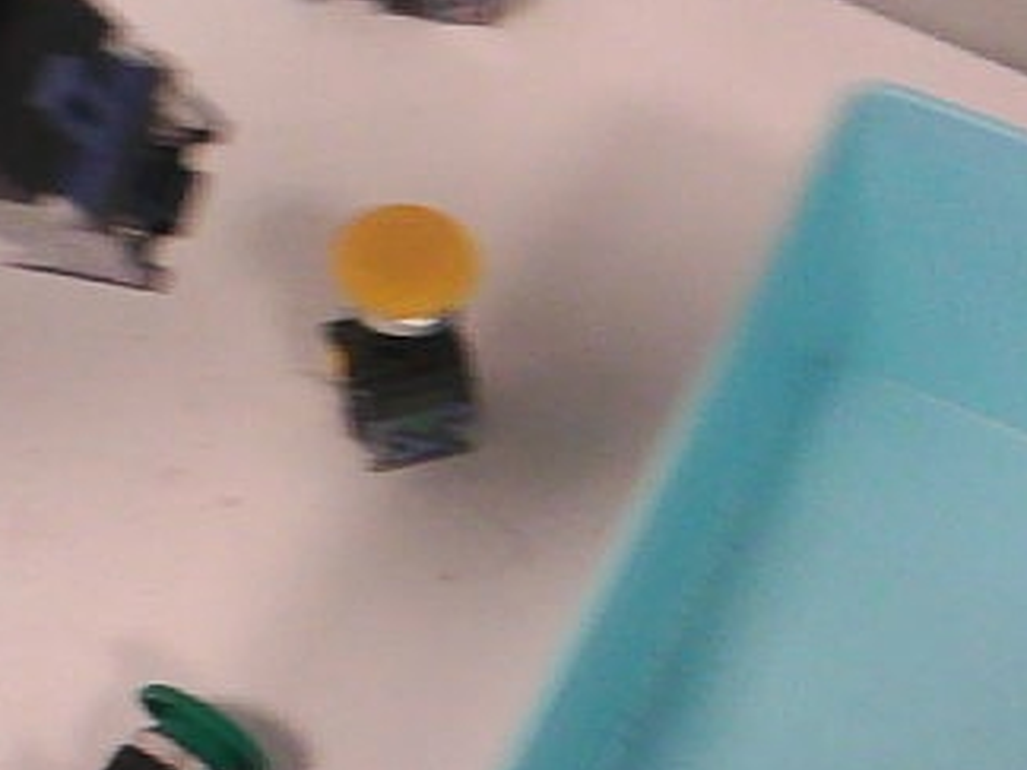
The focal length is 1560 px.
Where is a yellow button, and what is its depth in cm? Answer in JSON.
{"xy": [407, 261], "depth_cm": 41.1}
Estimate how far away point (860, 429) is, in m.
0.476
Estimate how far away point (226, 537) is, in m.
0.447
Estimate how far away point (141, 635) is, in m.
0.428
